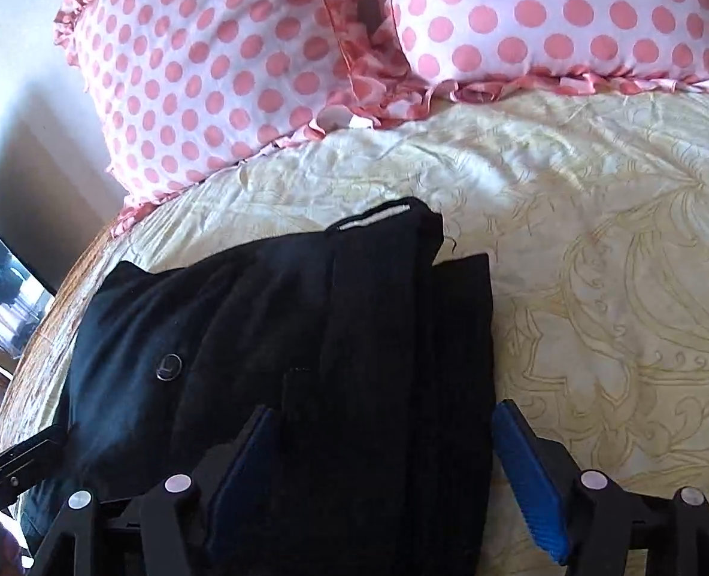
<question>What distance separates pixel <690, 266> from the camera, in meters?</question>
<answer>0.116 m</answer>
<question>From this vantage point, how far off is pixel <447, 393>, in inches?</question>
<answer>4.8 in</answer>
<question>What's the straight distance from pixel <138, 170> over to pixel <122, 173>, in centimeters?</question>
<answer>4.9 cm</answer>
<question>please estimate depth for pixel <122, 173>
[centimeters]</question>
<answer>47.6 cm</answer>
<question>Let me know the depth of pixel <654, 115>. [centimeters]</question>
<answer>19.6 cm</answer>
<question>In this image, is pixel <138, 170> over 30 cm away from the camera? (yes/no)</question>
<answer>Yes</answer>
